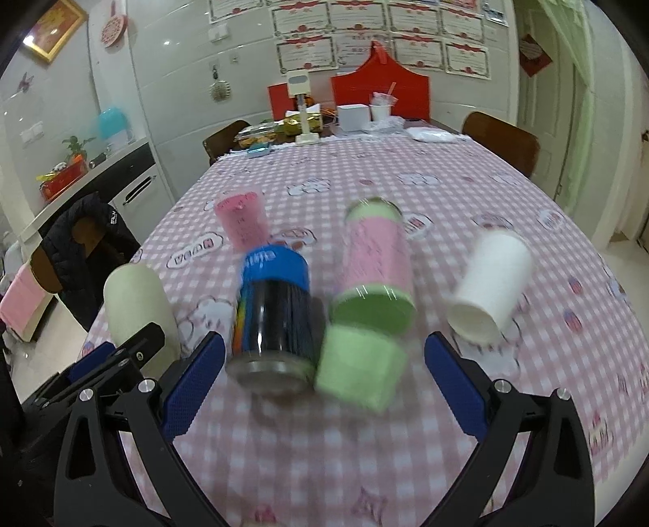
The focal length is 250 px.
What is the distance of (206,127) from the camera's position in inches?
43.14

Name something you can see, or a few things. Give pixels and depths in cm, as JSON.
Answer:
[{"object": "brown chair", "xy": [503, 138], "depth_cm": 61.3}, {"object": "small green cup", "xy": [361, 367], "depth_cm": 13.9}, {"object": "pink checked tablecloth", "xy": [467, 195], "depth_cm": 37.6}, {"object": "blue-and-black cup", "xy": [274, 316], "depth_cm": 16.3}, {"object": "pink-and-green cup", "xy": [375, 268], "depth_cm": 18.1}, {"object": "cream cup", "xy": [138, 308], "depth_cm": 17.7}]

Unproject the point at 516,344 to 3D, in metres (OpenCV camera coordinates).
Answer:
(0.181, 0.076, 0.175)

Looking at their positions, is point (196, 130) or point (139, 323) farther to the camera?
point (196, 130)

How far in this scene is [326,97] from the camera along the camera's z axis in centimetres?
102.5

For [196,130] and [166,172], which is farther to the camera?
[166,172]

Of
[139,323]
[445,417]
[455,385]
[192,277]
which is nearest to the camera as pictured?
[455,385]

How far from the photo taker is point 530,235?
28.0 centimetres

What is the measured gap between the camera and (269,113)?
3.520 feet

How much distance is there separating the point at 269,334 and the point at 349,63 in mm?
1253

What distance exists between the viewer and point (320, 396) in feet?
0.580

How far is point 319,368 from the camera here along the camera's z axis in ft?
0.506

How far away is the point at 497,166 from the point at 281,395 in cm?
65.1

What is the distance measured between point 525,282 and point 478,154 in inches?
21.10

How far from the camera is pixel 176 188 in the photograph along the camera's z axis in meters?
1.332

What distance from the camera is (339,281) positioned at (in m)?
0.200

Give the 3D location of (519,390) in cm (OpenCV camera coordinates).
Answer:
(16.6, 10.7, 14.3)
